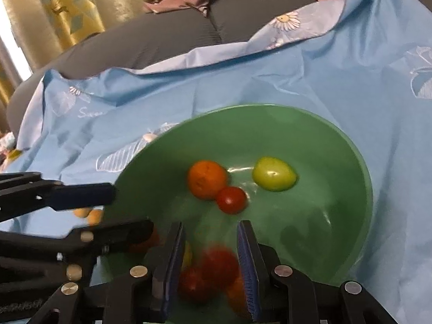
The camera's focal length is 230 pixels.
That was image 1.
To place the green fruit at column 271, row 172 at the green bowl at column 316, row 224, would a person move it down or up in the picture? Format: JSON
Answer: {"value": "down"}
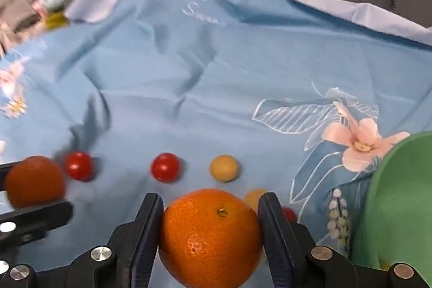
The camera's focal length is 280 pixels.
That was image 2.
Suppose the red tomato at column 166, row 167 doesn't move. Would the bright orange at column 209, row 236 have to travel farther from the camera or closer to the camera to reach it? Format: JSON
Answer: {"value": "farther"}
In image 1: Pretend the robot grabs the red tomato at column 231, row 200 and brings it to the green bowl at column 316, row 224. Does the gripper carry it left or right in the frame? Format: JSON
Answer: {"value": "right"}
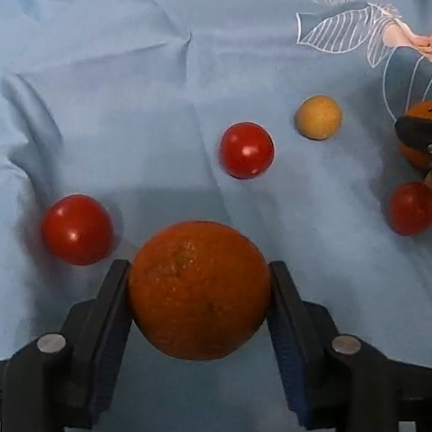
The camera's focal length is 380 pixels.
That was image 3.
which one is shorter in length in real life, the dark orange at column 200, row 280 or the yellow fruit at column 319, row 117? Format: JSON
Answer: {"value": "yellow fruit"}
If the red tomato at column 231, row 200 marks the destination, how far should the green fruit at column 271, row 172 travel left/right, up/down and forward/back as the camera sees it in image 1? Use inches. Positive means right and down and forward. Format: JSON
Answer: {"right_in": -1.5, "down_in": 1.0, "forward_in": 0.0}
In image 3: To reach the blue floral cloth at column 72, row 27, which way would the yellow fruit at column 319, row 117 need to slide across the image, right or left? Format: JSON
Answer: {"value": "left"}
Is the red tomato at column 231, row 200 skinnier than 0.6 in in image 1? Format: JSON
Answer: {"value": false}
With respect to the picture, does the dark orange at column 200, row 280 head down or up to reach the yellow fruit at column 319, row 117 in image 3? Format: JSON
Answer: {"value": "up"}
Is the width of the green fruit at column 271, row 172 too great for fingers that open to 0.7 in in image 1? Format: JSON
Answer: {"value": true}
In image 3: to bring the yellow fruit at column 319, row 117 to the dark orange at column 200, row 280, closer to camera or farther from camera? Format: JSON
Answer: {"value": "closer"}
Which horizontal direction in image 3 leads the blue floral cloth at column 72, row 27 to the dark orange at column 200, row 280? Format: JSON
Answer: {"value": "right"}
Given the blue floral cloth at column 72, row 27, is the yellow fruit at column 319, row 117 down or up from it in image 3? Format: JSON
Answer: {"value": "down"}
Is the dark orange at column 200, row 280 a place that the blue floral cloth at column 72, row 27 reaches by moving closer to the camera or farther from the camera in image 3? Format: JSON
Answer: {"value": "closer"}
